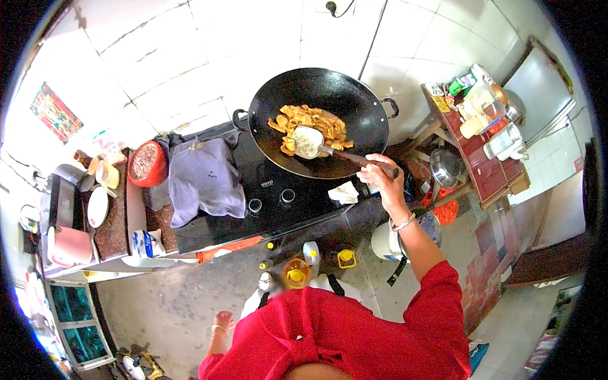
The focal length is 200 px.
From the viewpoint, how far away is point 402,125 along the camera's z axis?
1.27 meters

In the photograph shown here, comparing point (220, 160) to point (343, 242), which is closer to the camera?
point (220, 160)

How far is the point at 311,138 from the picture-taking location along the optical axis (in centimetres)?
56.5

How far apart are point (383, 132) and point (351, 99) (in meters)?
0.17

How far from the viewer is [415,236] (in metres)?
0.32

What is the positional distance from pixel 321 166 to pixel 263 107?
10.32 inches

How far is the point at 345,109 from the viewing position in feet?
2.11

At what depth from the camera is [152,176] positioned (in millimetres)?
648

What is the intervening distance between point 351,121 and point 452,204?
1265 mm

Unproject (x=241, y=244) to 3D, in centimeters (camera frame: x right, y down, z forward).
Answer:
(-33.7, 33.8, 112.0)

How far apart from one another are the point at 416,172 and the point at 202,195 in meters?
1.52

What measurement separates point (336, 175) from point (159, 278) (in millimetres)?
1455

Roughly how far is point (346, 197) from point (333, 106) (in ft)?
1.07

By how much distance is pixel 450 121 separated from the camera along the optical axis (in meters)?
0.85

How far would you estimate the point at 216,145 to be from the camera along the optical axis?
24.65 inches

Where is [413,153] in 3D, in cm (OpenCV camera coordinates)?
(95.4, -28.8, 140.5)

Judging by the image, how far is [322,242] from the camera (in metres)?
1.26

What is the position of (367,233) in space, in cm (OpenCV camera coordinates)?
(48.4, 31.6, 127.4)

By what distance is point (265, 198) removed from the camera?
2.888 feet

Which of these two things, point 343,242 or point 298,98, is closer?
point 298,98
